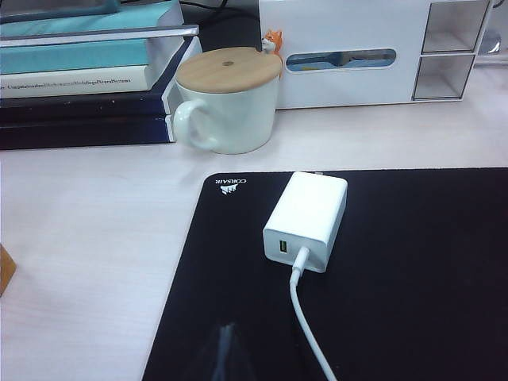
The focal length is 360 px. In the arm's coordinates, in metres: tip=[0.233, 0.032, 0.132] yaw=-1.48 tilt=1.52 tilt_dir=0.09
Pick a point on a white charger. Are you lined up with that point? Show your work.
White charger: at (306, 220)
Where the gripper would land if lowered straight down: below the image
Offset right in the image ≈ 0.032 m
Offset up in the image ≈ 0.129 m
Image right, in the arm's axes = (cos(yaw), sin(yaw)) = (cos(-1.48), sin(-1.48)) = (0.091, -0.996)
Image up, in the arm's axes = (-sin(yaw), cos(yaw)) = (0.996, 0.091)
Move = offset right · image right + offset up · image up = 0.032 · (0.091, -0.996) + 0.129 · (0.996, 0.091) = (0.131, -0.020) m
Target = tip + move = (0.233, 0.032) + (0.131, -0.020) = (0.364, 0.012) m
Length of the move = √(0.131² + (-0.020)²) = 0.133 m
Lined up (within 0.02 m)? 0.133 ≥ 0.02, so no
